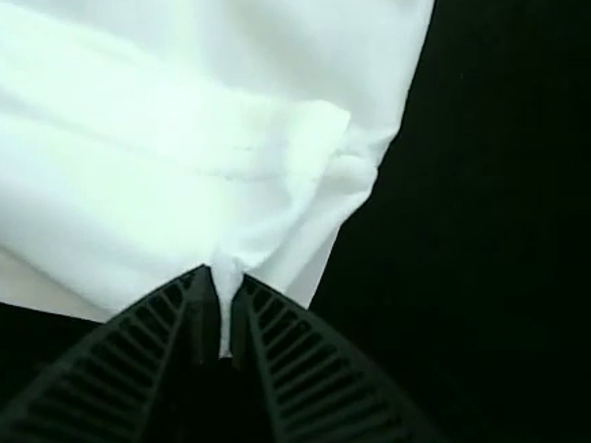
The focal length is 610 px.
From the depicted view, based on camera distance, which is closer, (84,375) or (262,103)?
(84,375)

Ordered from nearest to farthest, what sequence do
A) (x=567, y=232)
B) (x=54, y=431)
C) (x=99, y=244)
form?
1. (x=54, y=431)
2. (x=99, y=244)
3. (x=567, y=232)

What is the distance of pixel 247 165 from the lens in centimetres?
15.4

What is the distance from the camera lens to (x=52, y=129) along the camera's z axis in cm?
14.6

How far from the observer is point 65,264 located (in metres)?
0.150

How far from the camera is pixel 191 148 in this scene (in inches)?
6.03

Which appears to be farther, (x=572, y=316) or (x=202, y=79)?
(x=572, y=316)

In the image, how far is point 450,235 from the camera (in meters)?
0.186

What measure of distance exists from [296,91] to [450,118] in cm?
4.7

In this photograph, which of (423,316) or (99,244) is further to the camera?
(423,316)

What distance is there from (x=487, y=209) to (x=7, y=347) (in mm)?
149

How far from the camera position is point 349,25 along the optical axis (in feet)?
0.496

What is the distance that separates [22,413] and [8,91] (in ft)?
0.284

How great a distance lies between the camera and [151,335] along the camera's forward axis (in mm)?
107

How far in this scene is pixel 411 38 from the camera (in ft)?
0.510

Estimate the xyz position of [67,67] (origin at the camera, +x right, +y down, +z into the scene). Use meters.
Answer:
(-0.056, -0.038, 0.146)

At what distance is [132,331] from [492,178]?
118mm

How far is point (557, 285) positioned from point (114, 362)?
0.481 feet

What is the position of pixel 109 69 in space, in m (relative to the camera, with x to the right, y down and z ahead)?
(-0.046, -0.038, 0.148)

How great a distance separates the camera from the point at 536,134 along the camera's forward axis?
0.179 m

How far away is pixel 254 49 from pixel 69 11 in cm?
4.6

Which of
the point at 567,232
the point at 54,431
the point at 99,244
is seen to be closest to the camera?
the point at 54,431

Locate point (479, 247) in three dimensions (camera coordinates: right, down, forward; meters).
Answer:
(0.055, 0.008, 0.189)
